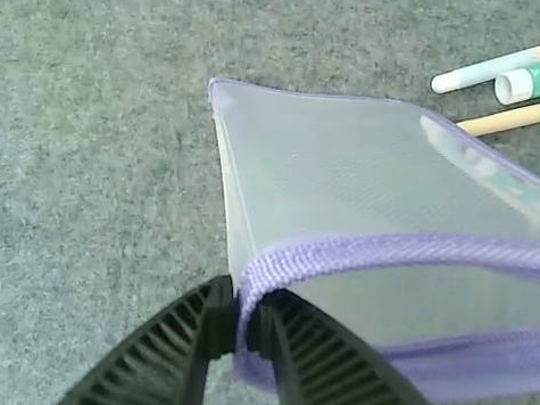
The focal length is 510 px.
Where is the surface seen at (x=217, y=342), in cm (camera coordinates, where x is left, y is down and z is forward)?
(1.2, 3.2, 11.5)

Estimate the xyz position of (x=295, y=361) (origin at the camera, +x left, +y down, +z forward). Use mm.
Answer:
(-5, 30, 97)

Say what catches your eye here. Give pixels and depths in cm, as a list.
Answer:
- grey mat [46,138]: 30.9 cm

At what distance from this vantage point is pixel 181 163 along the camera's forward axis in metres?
0.31

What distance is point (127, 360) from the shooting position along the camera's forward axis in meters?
0.10

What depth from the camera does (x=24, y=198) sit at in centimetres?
29.9

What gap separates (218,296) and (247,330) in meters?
0.01

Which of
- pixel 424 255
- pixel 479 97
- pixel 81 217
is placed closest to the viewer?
pixel 424 255

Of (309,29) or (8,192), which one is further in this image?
(309,29)

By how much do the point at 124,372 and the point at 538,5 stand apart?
0.36 metres

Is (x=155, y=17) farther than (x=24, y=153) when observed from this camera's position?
Yes

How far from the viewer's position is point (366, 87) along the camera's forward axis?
1.061ft

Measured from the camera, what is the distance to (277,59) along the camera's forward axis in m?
0.33

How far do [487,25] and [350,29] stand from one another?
0.09 meters

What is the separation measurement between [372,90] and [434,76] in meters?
0.04

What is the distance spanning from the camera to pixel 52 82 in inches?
12.57

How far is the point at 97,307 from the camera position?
0.28 meters

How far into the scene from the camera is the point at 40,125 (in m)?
0.31
